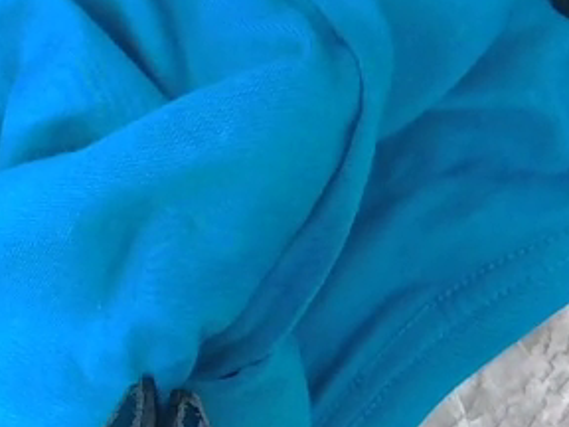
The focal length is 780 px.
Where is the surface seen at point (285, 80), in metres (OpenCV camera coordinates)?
(0.000, -0.024, 0.144)

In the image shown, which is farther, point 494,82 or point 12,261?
point 494,82

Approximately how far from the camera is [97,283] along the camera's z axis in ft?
0.46

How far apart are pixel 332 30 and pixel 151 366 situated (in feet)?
0.23

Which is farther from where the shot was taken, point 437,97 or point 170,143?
point 437,97

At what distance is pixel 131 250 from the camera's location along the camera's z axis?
14.2 centimetres

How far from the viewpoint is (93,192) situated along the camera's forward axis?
0.451 ft

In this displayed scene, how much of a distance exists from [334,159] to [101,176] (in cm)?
4.6

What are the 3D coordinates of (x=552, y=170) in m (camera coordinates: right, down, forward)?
(0.064, -0.010, 0.197)

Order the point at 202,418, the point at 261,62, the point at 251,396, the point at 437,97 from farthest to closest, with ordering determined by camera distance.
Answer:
1. the point at 437,97
2. the point at 251,396
3. the point at 261,62
4. the point at 202,418

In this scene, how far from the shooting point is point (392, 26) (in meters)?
0.18

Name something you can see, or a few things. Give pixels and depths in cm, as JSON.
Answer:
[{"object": "t-shirt", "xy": [24, 192], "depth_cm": 13.7}]

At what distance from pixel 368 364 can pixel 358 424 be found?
0.02 m

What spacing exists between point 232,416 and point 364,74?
0.07 meters

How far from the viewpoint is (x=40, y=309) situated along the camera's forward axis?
140mm

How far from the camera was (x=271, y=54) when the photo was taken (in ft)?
0.48

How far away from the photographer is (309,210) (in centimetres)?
15.8

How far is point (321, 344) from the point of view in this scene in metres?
0.20
